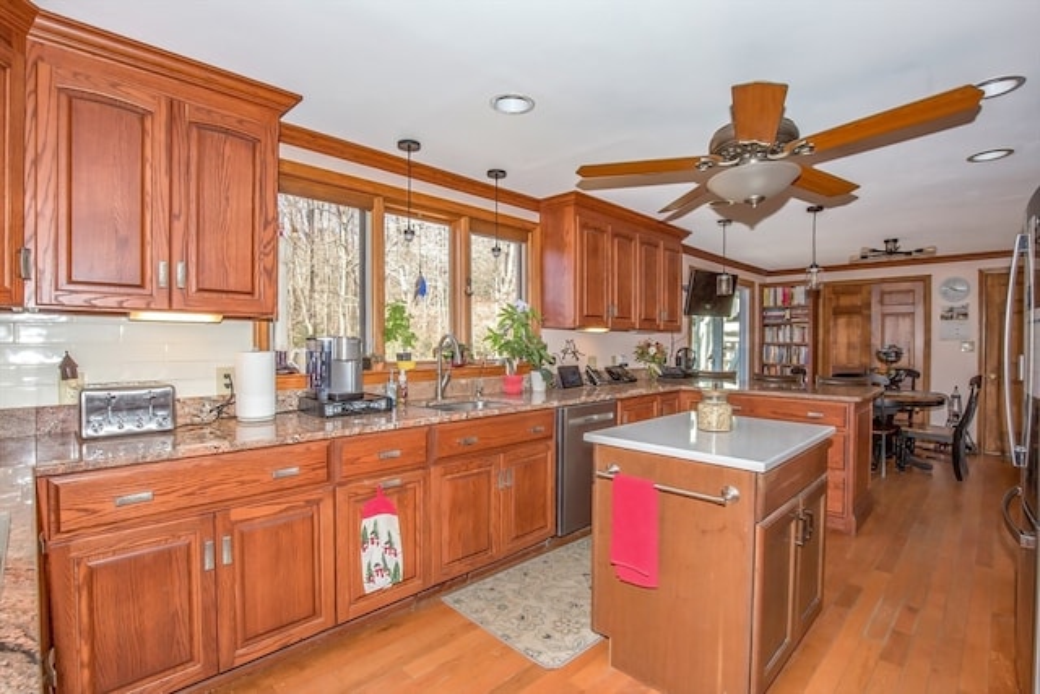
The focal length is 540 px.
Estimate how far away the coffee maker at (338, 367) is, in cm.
260.4
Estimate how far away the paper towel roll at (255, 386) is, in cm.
234.0
